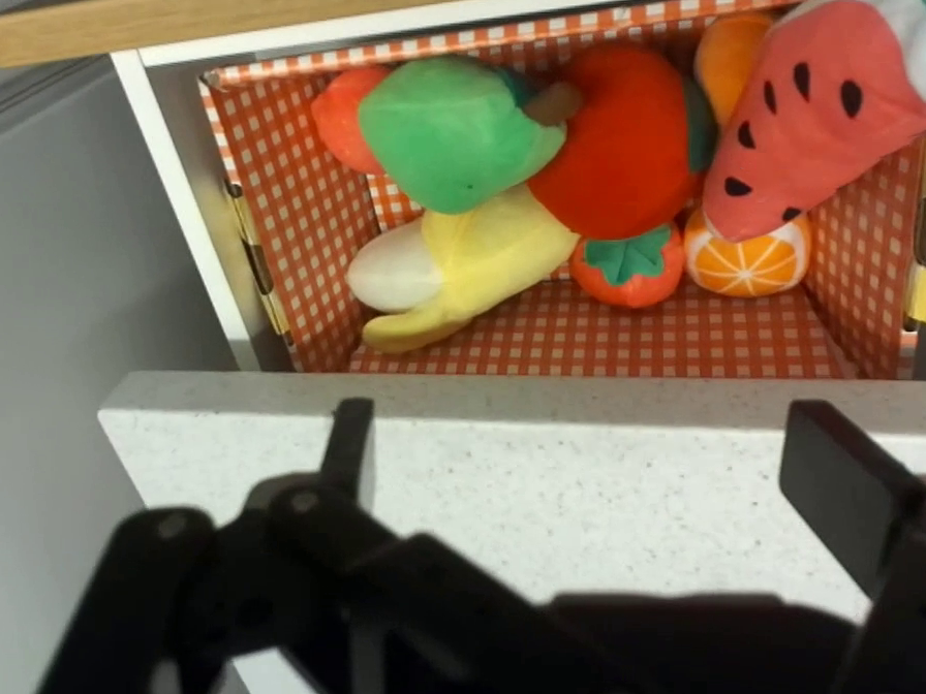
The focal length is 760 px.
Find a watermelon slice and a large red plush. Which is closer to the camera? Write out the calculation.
Watermelon slice: pixel (829, 109), depth ≈ 21.2 cm
Large red plush: pixel (617, 140), depth ≈ 29.1 cm
Compare the depths: 21.2 < 29.1
Answer: watermelon slice
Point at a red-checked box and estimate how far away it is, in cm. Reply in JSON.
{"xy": [592, 341], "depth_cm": 37.9}
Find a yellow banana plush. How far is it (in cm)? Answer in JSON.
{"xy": [498, 250], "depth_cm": 35.8}
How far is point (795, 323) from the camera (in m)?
0.354
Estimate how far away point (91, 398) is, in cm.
44.6
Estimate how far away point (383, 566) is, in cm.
9.3
